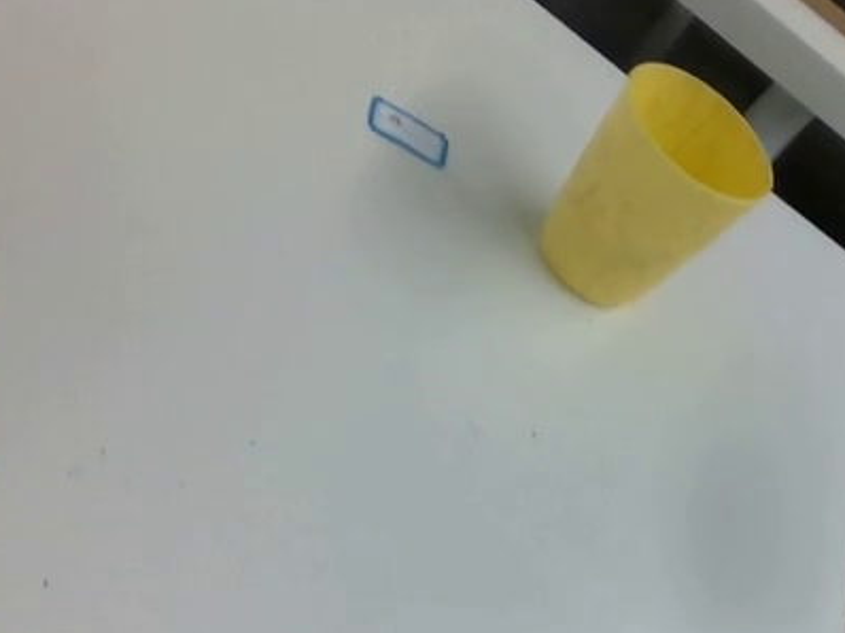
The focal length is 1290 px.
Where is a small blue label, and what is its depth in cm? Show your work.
Location: (406, 130)
Endpoints: (368, 109), (447, 155)
Size in pixels = √((447 − 368)² + (155 − 109)²) = 91 px
True size ≈ 4.1 cm
Depth = focal length × true size / size in pixels = 1290 × 4.1 / 91 = 58.1 cm
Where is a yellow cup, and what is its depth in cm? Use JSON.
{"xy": [657, 187], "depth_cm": 52.8}
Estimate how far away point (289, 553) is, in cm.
40.1
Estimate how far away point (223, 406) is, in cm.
42.3
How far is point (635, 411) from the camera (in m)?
0.566
